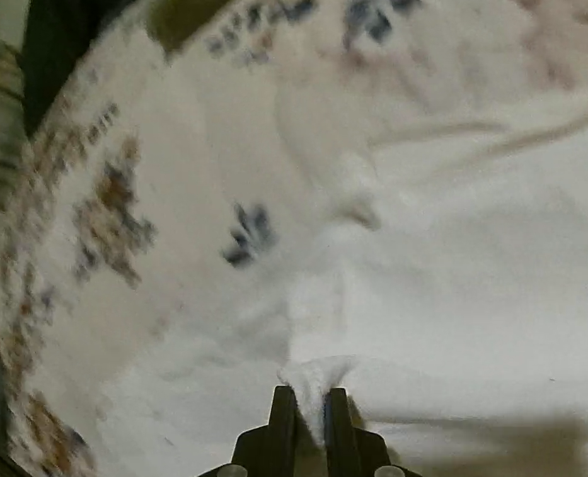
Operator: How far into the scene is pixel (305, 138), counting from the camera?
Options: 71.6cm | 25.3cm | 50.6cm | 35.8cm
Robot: 25.3cm
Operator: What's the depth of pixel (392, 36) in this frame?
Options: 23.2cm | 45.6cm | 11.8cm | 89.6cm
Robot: 23.2cm
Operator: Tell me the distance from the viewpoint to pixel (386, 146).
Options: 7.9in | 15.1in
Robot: 7.9in
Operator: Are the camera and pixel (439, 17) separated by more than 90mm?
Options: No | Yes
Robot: Yes
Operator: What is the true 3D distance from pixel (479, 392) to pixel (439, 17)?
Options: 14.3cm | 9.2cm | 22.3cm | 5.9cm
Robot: 22.3cm
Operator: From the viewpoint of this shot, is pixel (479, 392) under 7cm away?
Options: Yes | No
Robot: No
